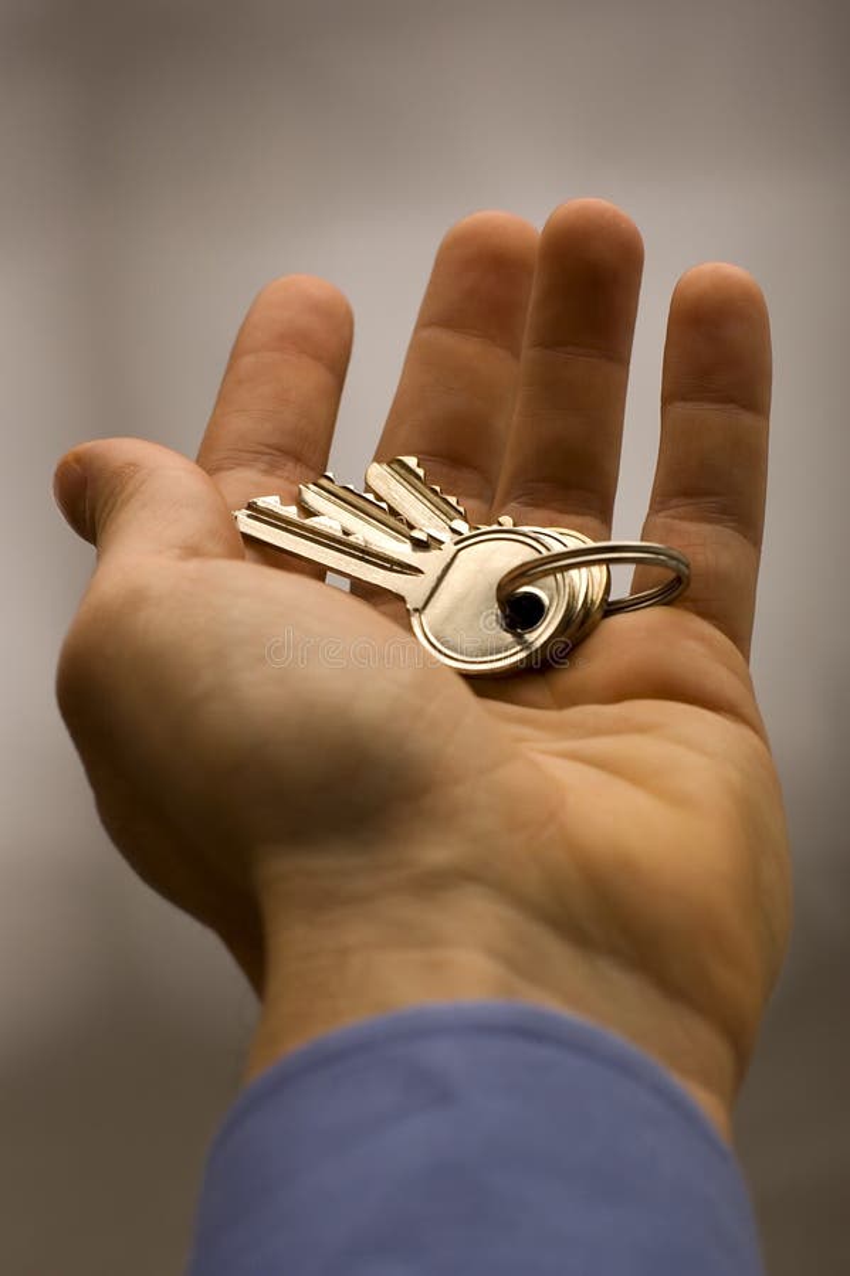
1. How much length does the metal key ring at (603, 559) have?
1.1 inches
2. From this vantage point, how far off is the bunch of keys at (460, 567)?
12.7 inches
